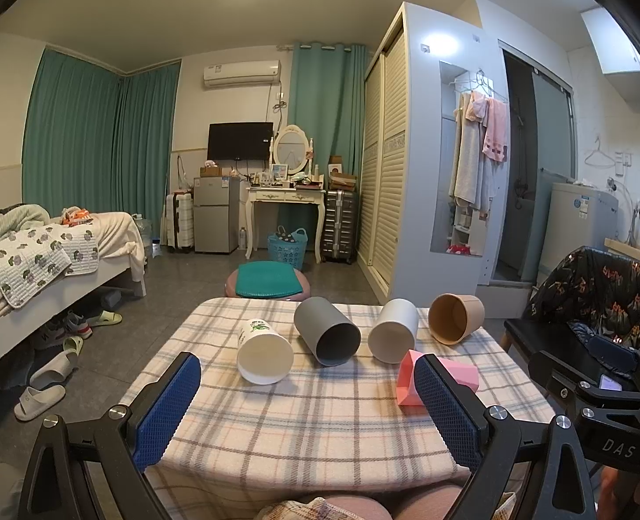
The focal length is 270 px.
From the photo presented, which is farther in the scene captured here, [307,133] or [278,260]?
[307,133]

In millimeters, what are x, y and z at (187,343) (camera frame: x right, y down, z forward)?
(-211, 130, 379)

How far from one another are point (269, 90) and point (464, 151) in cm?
230.0

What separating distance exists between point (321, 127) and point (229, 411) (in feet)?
9.636

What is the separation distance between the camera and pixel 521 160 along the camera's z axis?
86.33 inches

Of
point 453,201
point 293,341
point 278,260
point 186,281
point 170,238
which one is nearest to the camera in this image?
point 293,341

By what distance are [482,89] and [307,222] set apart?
2081 millimetres

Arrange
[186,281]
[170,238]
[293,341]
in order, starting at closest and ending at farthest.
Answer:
[293,341], [186,281], [170,238]

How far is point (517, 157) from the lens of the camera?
222.0cm

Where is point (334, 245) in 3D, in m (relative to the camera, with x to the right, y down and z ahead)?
(0.140, -0.138, 2.621)

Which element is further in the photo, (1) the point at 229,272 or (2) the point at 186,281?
(1) the point at 229,272

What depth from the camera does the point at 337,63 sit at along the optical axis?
2486mm

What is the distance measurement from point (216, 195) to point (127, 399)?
8.499 ft

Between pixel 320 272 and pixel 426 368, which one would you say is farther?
pixel 320 272

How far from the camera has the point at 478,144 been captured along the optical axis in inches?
49.60

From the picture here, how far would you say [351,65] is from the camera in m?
2.487

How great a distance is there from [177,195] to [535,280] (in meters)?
3.397

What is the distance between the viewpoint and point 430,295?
5.156 feet

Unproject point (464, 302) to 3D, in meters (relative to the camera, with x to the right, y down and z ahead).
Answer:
(0.242, 0.067, 0.404)

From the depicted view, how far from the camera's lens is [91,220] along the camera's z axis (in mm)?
1111

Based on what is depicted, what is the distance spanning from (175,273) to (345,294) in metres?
1.435

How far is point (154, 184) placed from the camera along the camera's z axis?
9.459 feet

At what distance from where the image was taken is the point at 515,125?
2.108m
